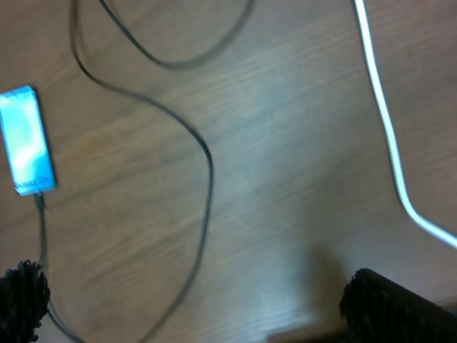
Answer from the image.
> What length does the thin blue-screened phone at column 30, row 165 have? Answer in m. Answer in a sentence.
In the real world, the longest dimension of the thin blue-screened phone at column 30, row 165 is about 0.160 m.
